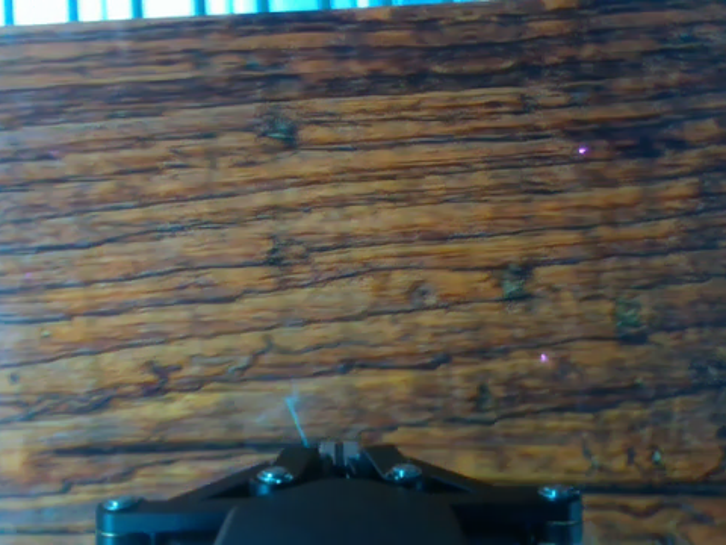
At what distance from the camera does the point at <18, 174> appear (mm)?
424 millimeters

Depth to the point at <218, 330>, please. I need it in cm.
43 centimeters

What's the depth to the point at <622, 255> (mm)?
447 millimeters

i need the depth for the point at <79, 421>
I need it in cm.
42 centimeters

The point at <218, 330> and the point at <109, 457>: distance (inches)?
4 inches

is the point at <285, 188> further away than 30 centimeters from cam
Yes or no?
yes

